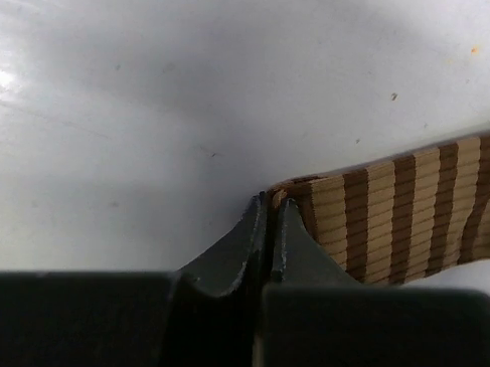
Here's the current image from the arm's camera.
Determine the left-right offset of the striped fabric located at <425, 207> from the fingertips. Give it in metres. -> Roughly 0.068 m right for the striped fabric located at <425, 207>.
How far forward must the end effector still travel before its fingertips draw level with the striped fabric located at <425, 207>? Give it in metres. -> Something like 0.020 m.
